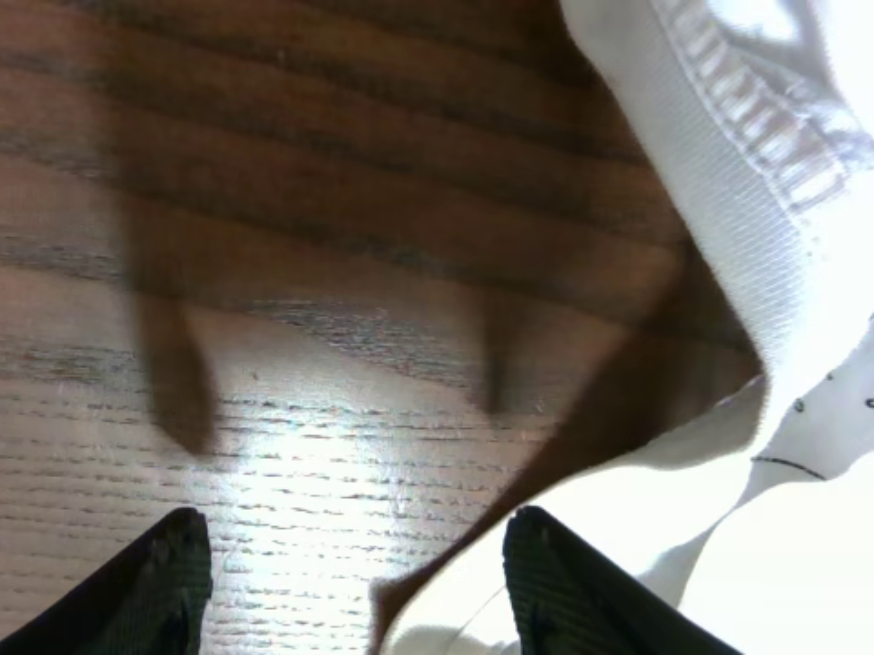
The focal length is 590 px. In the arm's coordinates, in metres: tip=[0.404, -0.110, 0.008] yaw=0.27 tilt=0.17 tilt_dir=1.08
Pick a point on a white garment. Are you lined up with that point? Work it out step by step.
White garment: pixel (752, 80)
Where the gripper would land: (343, 475)
Gap right in the image ~ 0.058 m
Gap up in the image ~ 0.069 m
Image right, in the arm's axes = (cos(yaw), sin(yaw)) = (cos(0.27), sin(0.27)) = (0.964, 0.267)
Image up, in the arm's axes = (-sin(yaw), cos(yaw)) = (-0.267, 0.964)
Move = gap right * image right + gap up * image up = 0.058 * (0.964, 0.267) + 0.069 * (-0.267, 0.964) = (0.037, 0.082) m
Target = tip + move = (0.404, -0.110) + (0.037, 0.082) = (0.441, -0.028) m
Distance to move = sqrt(0.037**2 + 0.082**2) = 0.090 m
Lined up (within 0.02 m)? 0.090 >= 0.02, so no
